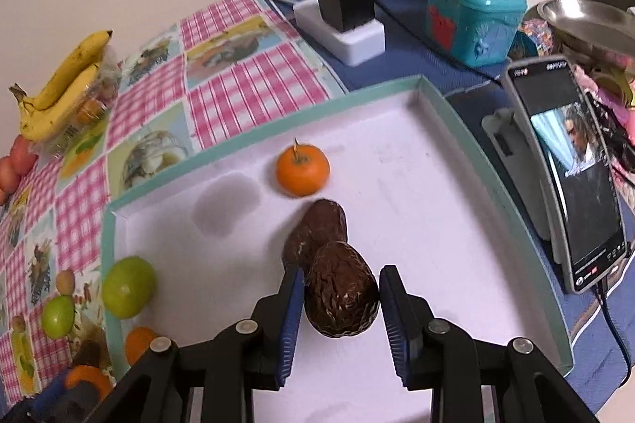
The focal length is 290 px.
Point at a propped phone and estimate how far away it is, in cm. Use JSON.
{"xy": [568, 169], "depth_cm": 13.6}
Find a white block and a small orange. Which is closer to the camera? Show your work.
White block: at (361, 45), depth ≈ 23.2 cm
Small orange: at (303, 169), depth ≈ 17.1 cm
Comparison: 17.1 < 23.2
Closer to the camera: small orange
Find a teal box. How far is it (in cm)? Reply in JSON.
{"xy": [475, 13], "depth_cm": 17.2}
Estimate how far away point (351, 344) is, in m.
0.15
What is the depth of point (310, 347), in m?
0.15
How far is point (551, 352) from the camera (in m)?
0.12
